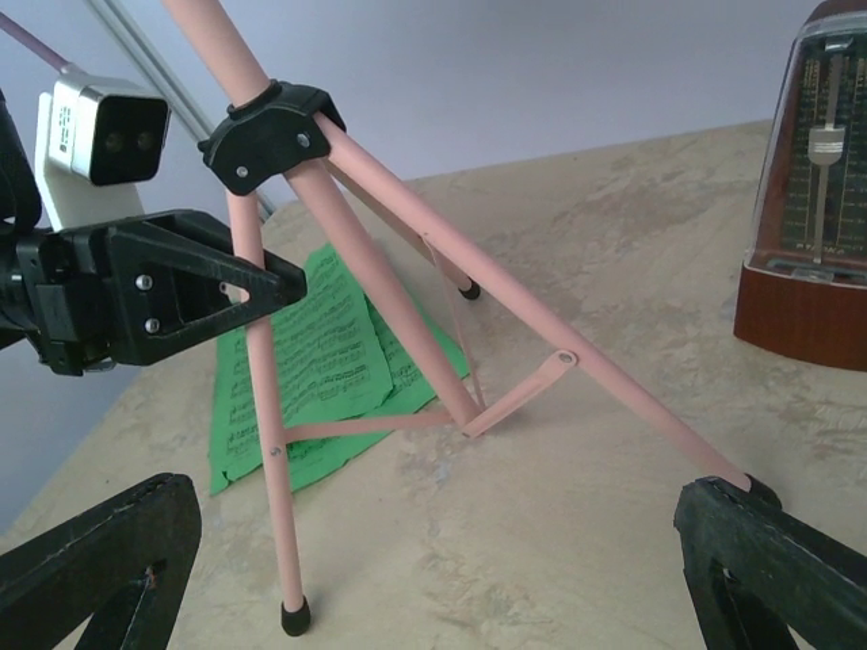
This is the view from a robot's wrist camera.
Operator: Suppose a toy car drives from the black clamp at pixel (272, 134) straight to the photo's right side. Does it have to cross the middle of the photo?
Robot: yes
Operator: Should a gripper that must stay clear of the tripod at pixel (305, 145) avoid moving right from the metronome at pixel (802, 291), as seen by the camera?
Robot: no
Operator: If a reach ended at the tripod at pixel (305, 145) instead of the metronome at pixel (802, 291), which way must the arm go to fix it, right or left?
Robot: right
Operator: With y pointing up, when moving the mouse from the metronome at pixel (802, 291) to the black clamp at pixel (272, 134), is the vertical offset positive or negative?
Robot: positive
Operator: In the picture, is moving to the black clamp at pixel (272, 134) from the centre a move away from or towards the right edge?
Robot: away from
